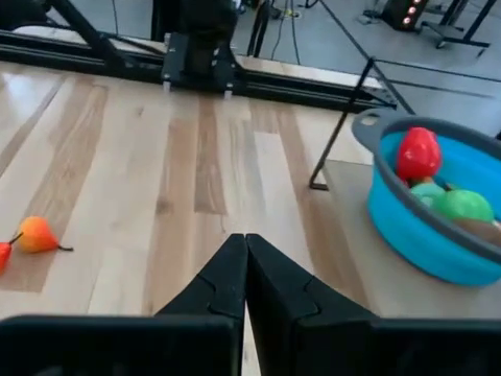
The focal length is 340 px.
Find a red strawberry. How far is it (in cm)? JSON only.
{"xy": [418, 154], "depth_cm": 35.8}
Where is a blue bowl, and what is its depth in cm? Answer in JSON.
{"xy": [453, 226], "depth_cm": 25.3}
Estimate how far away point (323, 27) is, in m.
3.747
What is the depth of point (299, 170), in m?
0.482
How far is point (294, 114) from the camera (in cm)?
59.6
